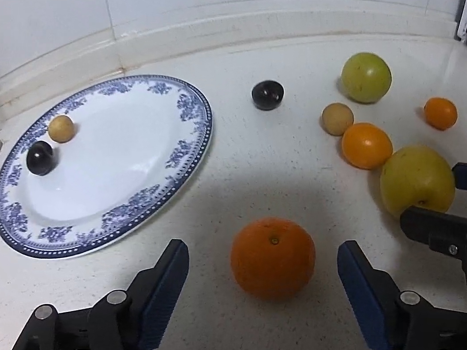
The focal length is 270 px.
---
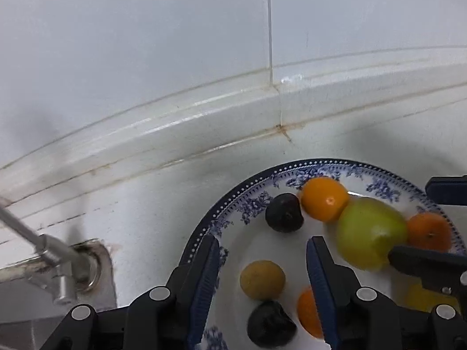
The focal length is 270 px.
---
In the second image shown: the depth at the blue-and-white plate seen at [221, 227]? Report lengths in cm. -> The camera is separated from the blue-and-white plate seen at [221, 227] by 19.5 centimetres.
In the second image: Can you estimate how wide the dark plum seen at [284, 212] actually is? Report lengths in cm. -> The physical width of the dark plum seen at [284, 212] comes out to 2.7 centimetres.
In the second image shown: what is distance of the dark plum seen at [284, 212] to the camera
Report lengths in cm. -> The estimated depth of the dark plum seen at [284, 212] from the camera is 18.9 centimetres.
